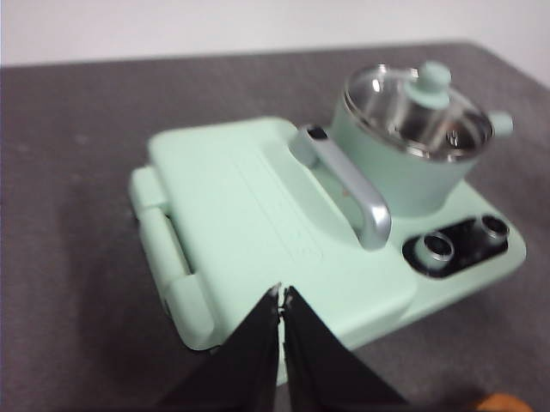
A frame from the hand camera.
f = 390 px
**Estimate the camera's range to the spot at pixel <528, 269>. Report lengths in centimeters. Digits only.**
48

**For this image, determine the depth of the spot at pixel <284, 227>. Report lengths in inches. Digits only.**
13

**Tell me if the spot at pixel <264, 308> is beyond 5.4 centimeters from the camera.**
yep

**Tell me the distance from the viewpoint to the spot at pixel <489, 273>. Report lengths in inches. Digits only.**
15

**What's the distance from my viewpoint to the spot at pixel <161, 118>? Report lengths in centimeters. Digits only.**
55

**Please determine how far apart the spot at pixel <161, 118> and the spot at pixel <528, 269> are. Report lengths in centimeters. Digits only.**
51

